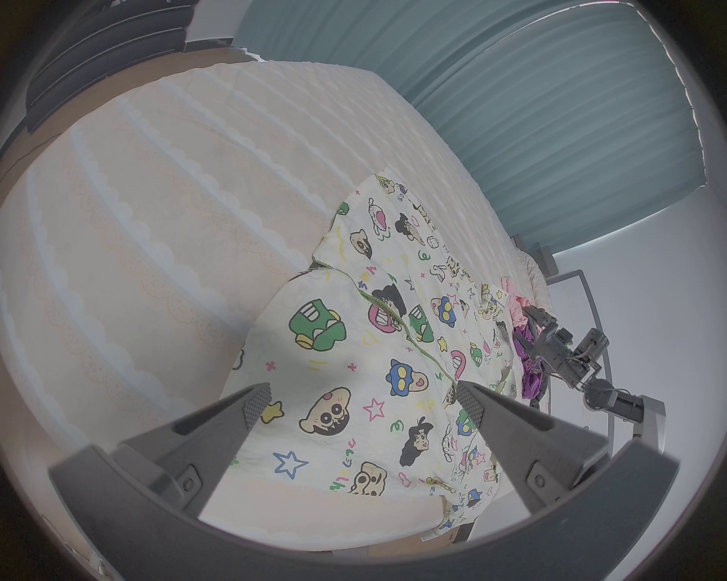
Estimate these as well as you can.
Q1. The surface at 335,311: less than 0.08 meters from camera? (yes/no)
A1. No

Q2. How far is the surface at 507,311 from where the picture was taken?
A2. 0.562 meters

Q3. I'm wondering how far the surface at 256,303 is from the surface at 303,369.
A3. 0.064 meters

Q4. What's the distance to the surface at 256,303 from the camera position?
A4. 0.146 meters

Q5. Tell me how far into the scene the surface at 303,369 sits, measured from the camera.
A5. 0.143 meters

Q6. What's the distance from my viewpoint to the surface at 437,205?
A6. 0.434 meters

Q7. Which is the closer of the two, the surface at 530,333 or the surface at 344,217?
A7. The surface at 344,217

